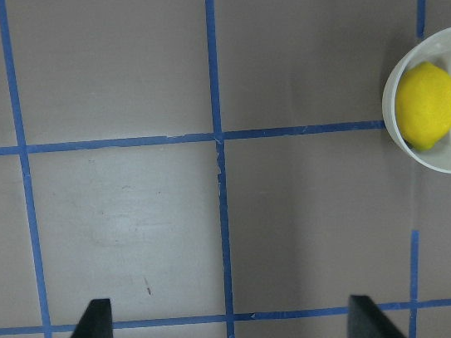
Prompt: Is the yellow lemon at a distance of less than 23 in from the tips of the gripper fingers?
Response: Yes

